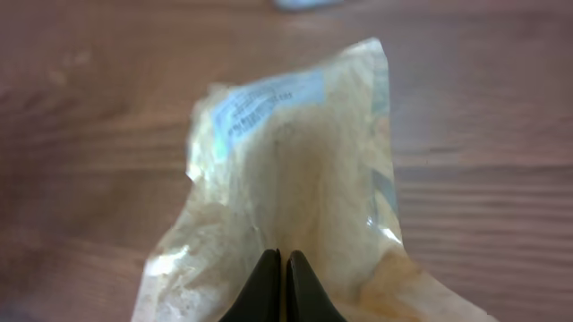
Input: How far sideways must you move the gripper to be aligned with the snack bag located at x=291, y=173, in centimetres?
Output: 0.5 cm right.
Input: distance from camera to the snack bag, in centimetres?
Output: 22.0 cm.
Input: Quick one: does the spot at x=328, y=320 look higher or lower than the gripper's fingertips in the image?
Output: Lower.
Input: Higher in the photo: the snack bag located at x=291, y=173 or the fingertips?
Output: The snack bag located at x=291, y=173.
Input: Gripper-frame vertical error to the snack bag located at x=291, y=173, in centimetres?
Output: 2.9 cm down.
